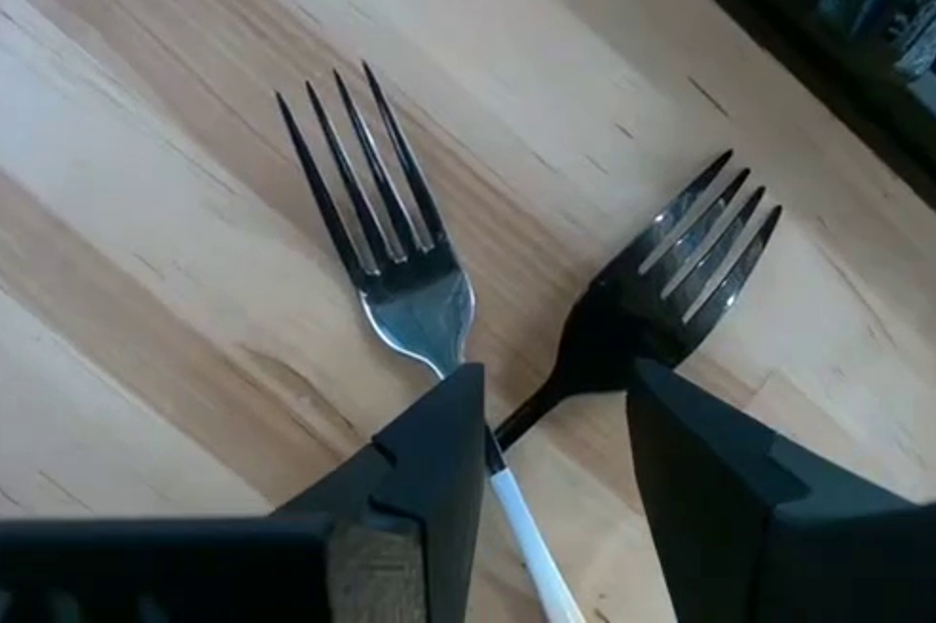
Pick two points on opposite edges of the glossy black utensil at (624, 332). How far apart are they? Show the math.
Actual size ≈ 7.6 cm
Edge pixels: (523, 434), (764, 193)
Apparent size = √((764 - 523)² + (434 - 193)²) = 341 px
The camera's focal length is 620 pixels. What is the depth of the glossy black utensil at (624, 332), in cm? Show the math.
Depth = focal length × actual size / apparent size = 620 × 7.6 / 341 = 13.8 cm
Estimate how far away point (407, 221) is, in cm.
12.9
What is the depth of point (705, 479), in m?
0.073
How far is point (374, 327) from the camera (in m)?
0.127
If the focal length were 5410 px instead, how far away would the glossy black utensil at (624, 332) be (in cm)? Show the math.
Depth = focal length × actual size / apparent size = 5410 × 7.6 / 341 = 120.6 cm
